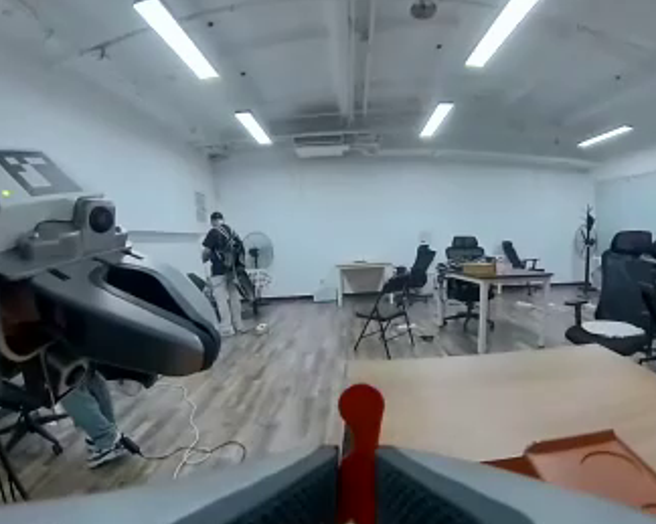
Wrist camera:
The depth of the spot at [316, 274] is 556 cm.
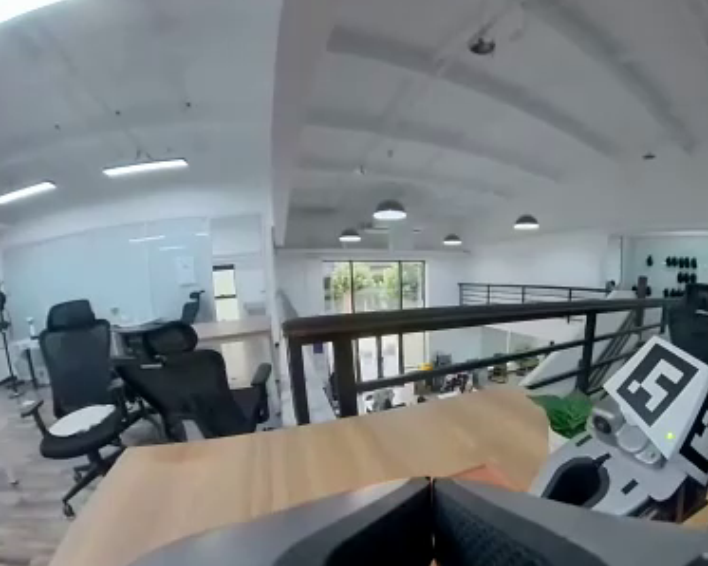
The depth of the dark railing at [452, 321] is 102 cm.
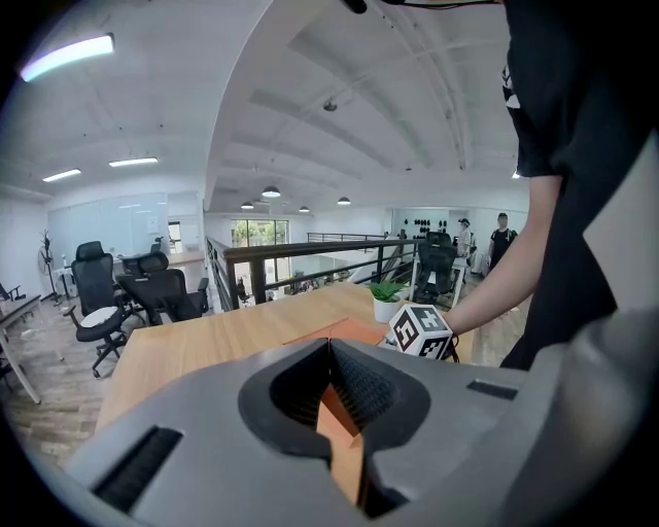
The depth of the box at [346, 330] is 43 cm.
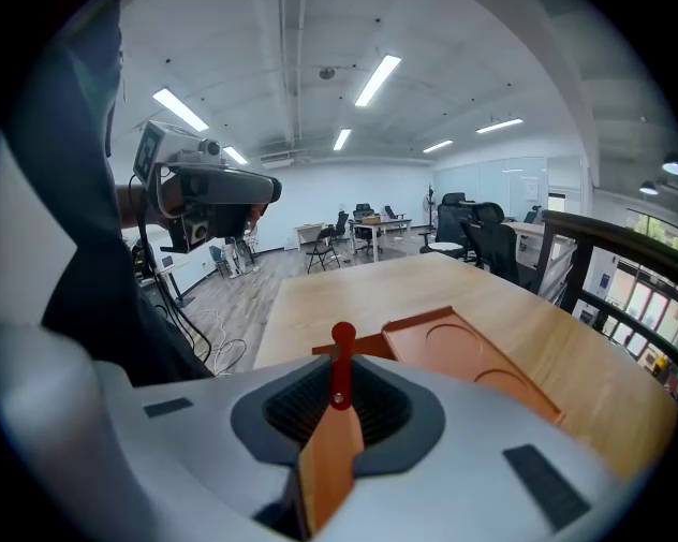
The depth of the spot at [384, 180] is 512 cm.
